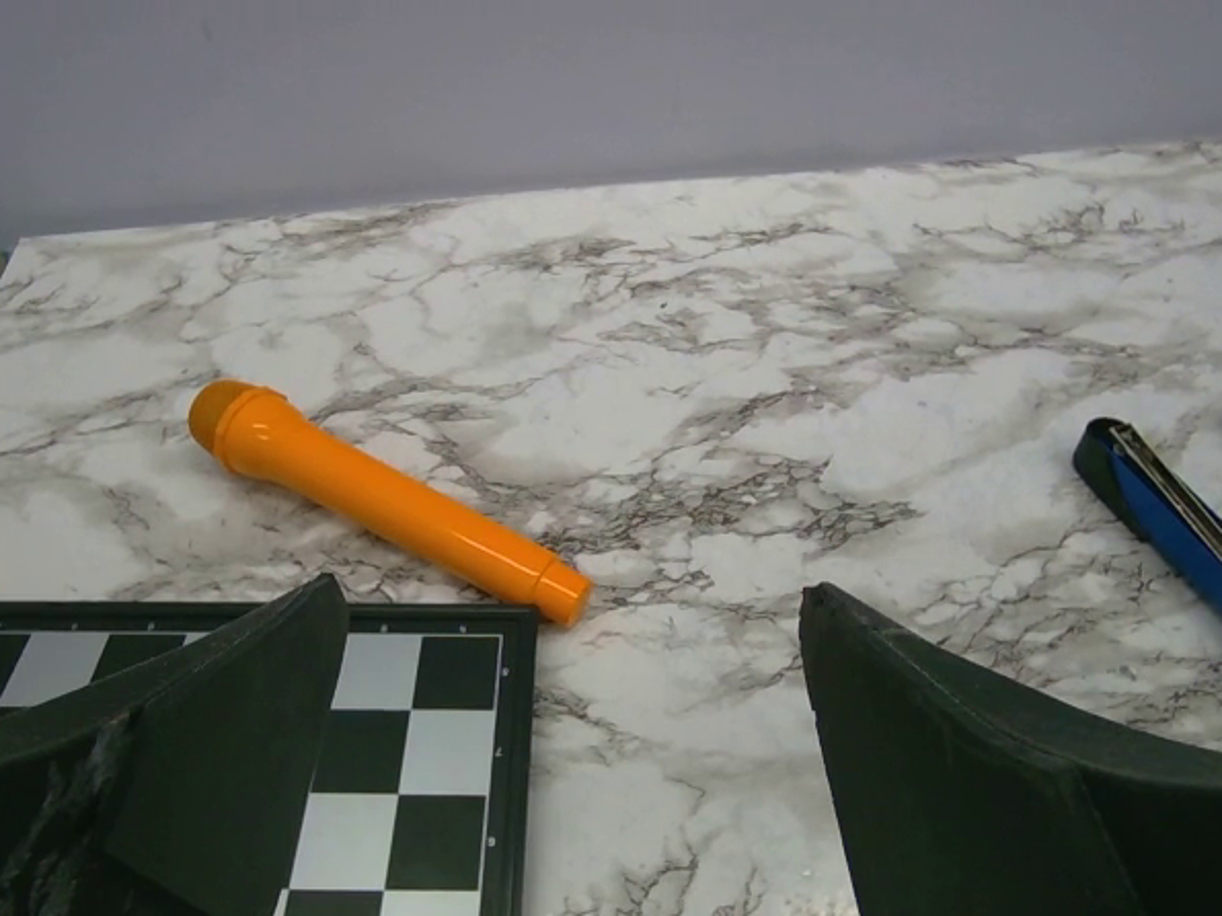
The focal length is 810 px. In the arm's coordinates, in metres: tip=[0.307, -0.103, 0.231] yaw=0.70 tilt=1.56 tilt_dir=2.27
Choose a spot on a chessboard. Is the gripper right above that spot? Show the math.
Chessboard: pixel (407, 871)
Where the gripper would land: (583, 895)
Offset right in the picture ≈ -0.066 m
Offset up in the picture ≈ 0.004 m
Picture right, in the arm's axes = (cos(yaw), sin(yaw)) = (cos(0.70), sin(0.70)) = (0.765, 0.644)
Picture up, in the arm's axes = (-sin(yaw), cos(yaw)) = (-0.644, 0.765)
Move = offset right × picture right + offset up × picture up = -0.066 × (0.765, 0.644) + 0.004 × (-0.644, 0.765) = (-0.053, -0.039) m
Goal = tip + move = (0.307, -0.103) + (-0.053, -0.039) = (0.254, -0.142) m
Length of the move = √((-0.053)² + (-0.039)²) = 0.066 m
Lined up (within 0.02 m)? 0.066 ≥ 0.02, so no
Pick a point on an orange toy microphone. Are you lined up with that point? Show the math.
Orange toy microphone: pixel (249, 426)
Where the gripper would land: (583, 895)
Offset right in the picture ≈ -0.171 m
Offset up in the picture ≈ 0.208 m
Picture right, in the arm's axes = (cos(yaw), sin(yaw)) = (cos(0.70), sin(0.70)) = (0.765, 0.644)
Picture up, in the arm's axes = (-sin(yaw), cos(yaw)) = (-0.644, 0.765)
Move = offset right × picture right + offset up × picture up = -0.171 × (0.765, 0.644) + 0.208 × (-0.644, 0.765) = (-0.265, 0.049) m
Goal = tip + move = (0.307, -0.103) + (-0.265, 0.049) = (0.042, -0.054) m
Length of the move = √((-0.265)² + 0.049²) = 0.269 m
Lined up (within 0.02 m)? 0.269 ≥ 0.02, so no
